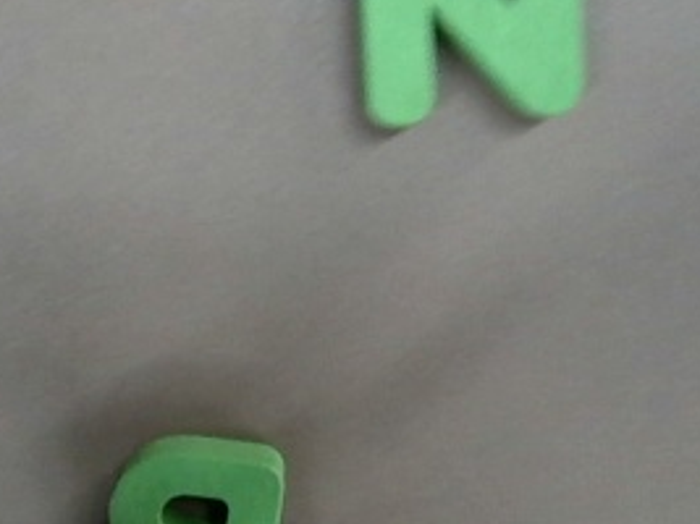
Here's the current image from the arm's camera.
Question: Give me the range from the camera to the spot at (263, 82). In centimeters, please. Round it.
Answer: about 14 cm

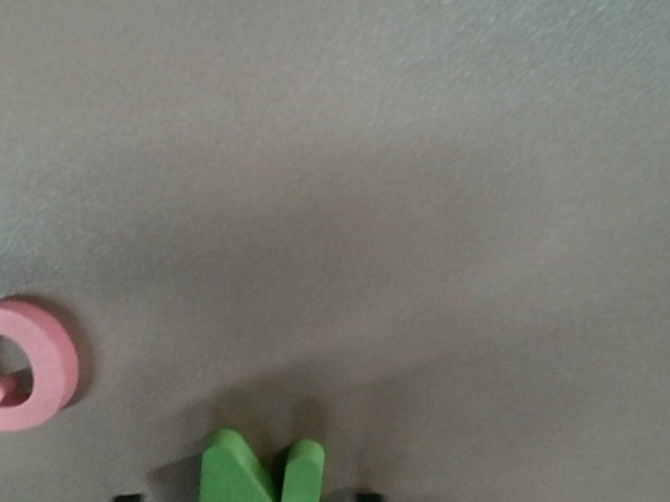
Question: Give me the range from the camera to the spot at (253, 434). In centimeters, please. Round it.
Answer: about 15 cm

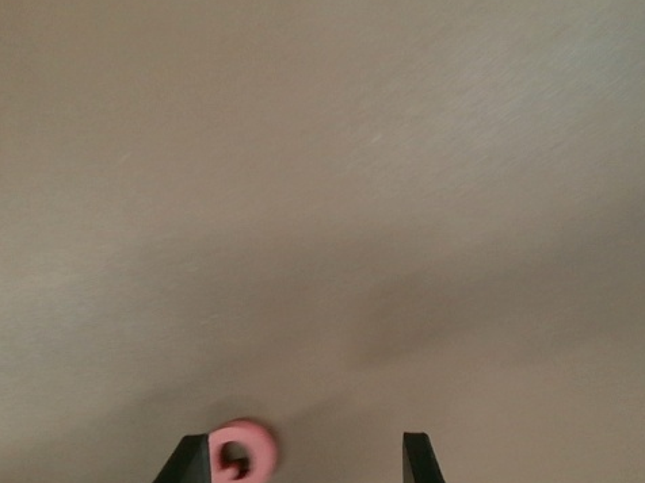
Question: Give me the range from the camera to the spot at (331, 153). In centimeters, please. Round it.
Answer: about 22 cm

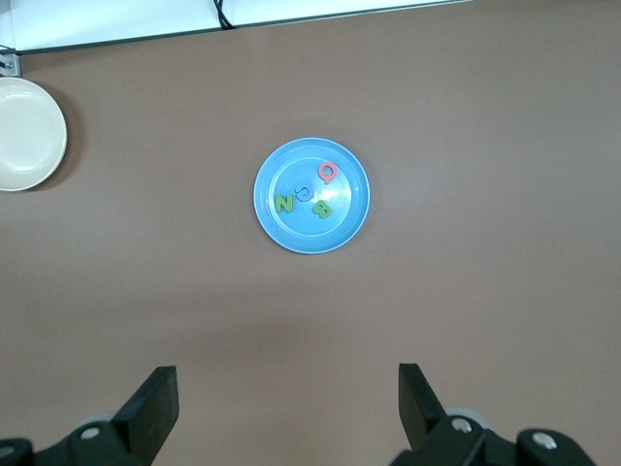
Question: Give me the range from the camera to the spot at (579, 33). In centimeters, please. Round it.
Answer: about 64 cm

